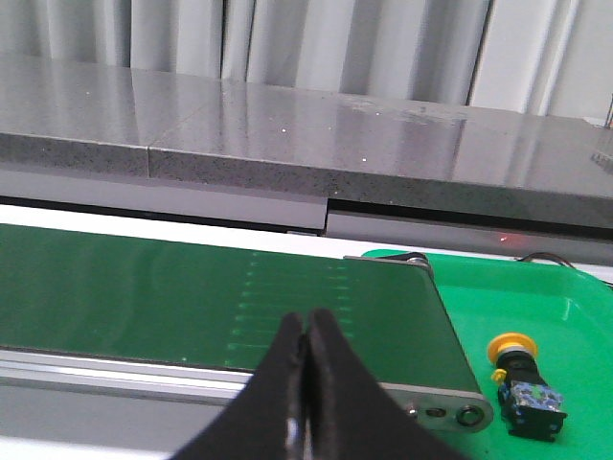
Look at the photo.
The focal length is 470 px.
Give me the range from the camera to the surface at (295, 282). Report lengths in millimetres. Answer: around 372 mm
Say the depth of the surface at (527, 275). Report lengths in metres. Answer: around 0.516 m
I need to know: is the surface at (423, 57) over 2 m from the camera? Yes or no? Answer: no
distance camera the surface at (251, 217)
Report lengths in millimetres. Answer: around 607 mm
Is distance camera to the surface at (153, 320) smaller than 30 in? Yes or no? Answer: yes
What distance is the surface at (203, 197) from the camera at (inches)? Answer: around 23.4 in
